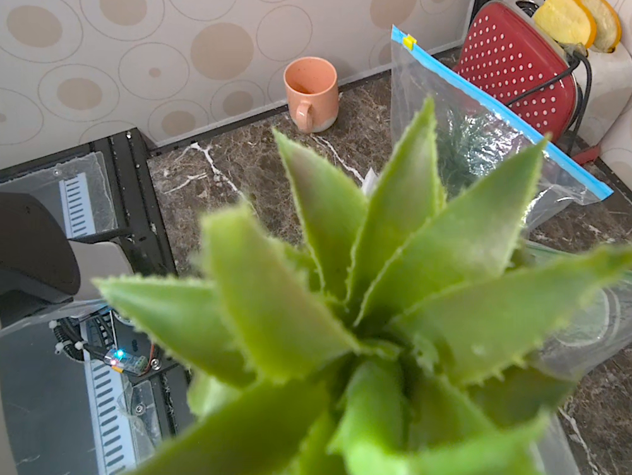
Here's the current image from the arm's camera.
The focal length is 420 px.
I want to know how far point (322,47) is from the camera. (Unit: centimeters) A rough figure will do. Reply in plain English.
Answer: Point (322,47) has a depth from the camera of 80 cm.
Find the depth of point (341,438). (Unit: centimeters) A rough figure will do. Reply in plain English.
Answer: Measured from the camera, point (341,438) is 7 cm away.
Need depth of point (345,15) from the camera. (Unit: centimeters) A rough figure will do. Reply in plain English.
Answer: The camera's distance to point (345,15) comes out to 77 cm.
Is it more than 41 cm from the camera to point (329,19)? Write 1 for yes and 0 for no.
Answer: 1
